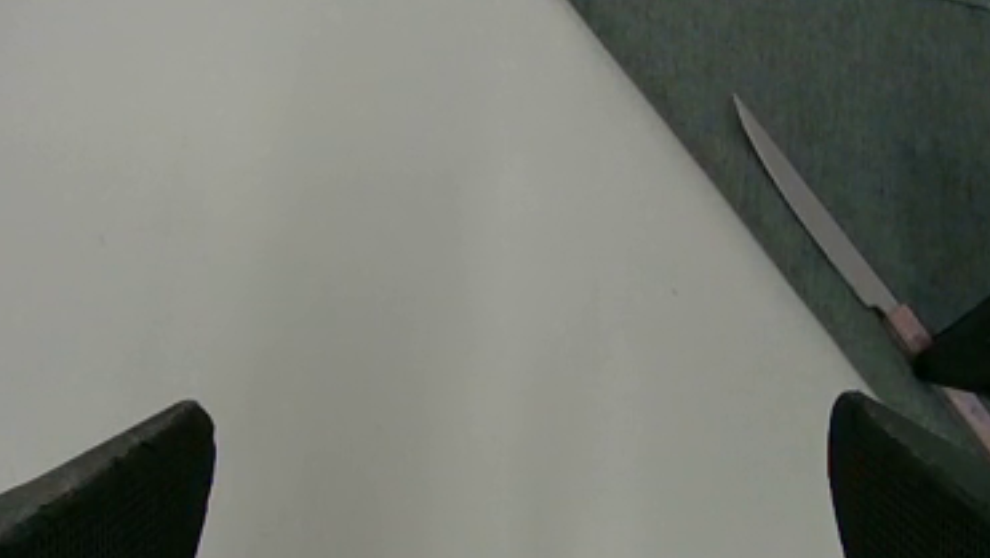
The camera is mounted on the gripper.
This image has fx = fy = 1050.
How far does the TCP still need to travel forward to reach the level of the slim pink-handled knife located at <841, 252>? (Unit: inches) Round it. Reply in plain English.
9 inches.

The shiny blade located at <783, 172> closer than 30 inches to the fingertips? Write 1 for yes and 0 for no.
1

Test item: indicate whether the slim pink-handled knife located at <841, 252> is located left or right of the gripper. Reply in plain English.
That's right.

